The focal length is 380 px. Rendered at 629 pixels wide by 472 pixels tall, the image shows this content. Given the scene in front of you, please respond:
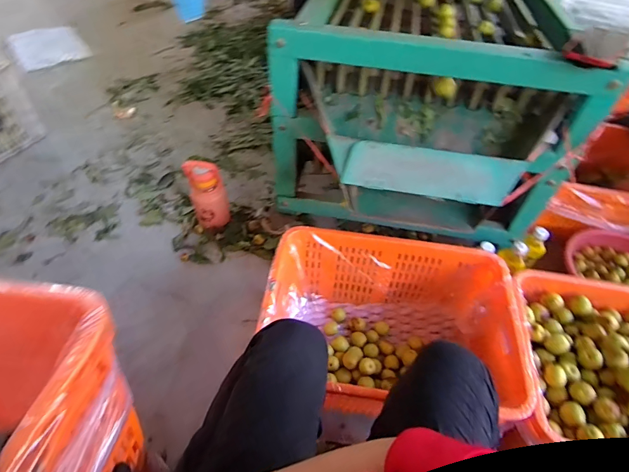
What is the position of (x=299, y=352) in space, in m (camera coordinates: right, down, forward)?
(-0.023, 0.177, 0.579)

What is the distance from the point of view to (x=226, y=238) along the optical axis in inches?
46.96

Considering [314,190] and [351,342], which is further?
[314,190]

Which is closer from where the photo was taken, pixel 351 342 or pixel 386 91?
pixel 386 91

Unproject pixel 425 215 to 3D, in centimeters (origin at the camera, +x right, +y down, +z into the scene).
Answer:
(24.8, -4.6, 85.3)

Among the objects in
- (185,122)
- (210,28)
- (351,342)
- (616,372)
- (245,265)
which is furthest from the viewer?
(210,28)

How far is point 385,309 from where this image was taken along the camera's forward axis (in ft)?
3.417

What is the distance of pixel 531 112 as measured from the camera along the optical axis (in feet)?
2.962

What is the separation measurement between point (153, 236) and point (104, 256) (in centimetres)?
15.6

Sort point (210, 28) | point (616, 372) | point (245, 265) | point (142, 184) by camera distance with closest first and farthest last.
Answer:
point (616, 372) → point (245, 265) → point (142, 184) → point (210, 28)

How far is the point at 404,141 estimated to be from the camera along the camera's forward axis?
2.864 feet

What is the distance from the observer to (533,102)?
89.2 centimetres

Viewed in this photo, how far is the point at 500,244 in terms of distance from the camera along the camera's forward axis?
1070 mm

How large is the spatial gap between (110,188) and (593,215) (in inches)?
62.04

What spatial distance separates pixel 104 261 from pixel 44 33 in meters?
1.537

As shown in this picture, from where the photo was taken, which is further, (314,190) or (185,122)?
(185,122)

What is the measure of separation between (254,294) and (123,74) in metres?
1.527

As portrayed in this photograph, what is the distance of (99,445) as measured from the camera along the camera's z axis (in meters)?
0.393

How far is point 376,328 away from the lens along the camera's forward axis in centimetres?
103.3

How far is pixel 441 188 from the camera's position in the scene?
2.530 feet

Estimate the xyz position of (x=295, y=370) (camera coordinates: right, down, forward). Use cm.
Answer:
(-2.9, 19.9, 56.7)

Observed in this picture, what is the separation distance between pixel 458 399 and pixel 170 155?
135.1cm

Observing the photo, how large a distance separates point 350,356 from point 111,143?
4.091 feet
